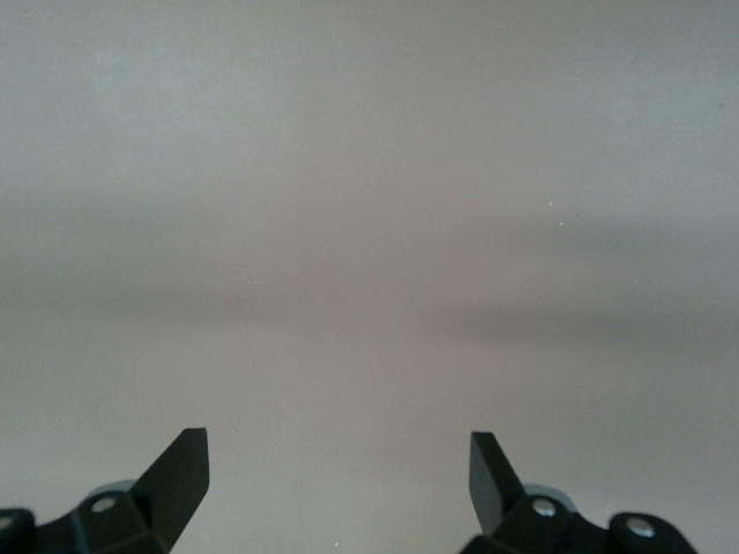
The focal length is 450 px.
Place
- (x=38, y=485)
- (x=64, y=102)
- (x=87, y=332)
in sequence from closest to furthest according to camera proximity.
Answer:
(x=64, y=102)
(x=87, y=332)
(x=38, y=485)

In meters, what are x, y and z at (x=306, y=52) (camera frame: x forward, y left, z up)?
(0.411, 0.061, 0.209)

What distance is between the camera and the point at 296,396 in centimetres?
51.3

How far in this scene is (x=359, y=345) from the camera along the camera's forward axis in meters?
0.49

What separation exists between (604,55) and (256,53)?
12.39 inches

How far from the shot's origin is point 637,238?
0.43m

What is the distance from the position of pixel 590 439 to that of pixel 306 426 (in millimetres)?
324

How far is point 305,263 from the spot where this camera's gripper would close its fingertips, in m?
0.32

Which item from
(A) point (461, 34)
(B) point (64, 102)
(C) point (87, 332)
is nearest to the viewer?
(A) point (461, 34)

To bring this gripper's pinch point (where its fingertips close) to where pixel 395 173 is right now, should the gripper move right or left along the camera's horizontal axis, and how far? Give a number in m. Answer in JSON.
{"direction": "right", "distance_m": 0.033}

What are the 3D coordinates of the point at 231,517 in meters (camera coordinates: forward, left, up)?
(0.573, 0.182, -0.309)

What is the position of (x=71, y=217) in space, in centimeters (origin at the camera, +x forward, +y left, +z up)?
(47.4, 32.3, 6.6)

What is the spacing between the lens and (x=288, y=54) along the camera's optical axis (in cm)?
41.2

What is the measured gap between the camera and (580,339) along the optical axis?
1.533 ft

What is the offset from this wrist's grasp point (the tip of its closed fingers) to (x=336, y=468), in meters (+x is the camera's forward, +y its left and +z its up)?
(0.373, 0.032, -0.169)

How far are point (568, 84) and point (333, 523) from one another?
0.56 metres

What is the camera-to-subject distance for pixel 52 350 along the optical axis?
522 mm

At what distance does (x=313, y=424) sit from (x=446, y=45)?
422 millimetres

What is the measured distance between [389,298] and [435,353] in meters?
0.08

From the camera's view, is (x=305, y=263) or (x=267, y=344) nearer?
(x=305, y=263)

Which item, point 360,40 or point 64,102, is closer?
point 360,40

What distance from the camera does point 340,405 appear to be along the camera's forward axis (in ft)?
1.68

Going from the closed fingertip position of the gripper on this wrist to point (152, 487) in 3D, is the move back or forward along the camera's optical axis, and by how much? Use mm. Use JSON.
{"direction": "back", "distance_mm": 50}

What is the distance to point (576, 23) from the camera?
387 millimetres

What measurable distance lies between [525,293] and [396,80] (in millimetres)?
245

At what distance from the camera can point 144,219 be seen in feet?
1.54
